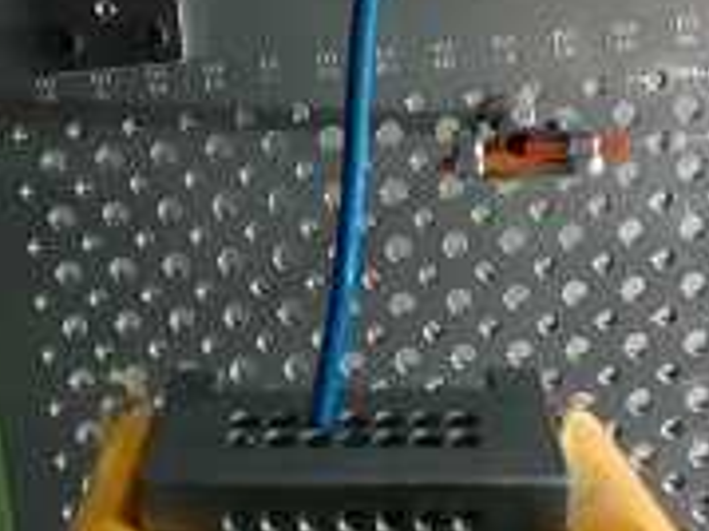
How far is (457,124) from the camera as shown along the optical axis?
0.409m

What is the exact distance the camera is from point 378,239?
1.367 feet

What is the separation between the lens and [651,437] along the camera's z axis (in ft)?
1.377

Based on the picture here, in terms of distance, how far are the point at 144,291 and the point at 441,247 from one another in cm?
10.8

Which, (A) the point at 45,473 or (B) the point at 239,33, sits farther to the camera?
(A) the point at 45,473

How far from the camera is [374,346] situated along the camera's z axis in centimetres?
42.2

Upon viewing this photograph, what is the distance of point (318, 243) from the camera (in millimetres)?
420

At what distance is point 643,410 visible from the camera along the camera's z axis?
42.0 cm

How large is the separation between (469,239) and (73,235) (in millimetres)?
141

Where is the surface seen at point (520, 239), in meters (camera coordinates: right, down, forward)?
(0.058, -0.009, 0.416)

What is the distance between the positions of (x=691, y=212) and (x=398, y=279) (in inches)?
4.01

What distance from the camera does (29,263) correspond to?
42.9 cm

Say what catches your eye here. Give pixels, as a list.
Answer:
- blue cable [358, 180]
- dark connector [354, 453]
- small orange fitting [528, 152]

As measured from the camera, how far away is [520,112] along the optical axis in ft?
1.332

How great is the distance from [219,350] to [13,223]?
87 millimetres

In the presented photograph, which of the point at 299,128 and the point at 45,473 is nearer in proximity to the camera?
the point at 299,128

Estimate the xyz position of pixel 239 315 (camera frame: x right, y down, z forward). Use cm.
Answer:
(-4.1, 1.8, 42.8)
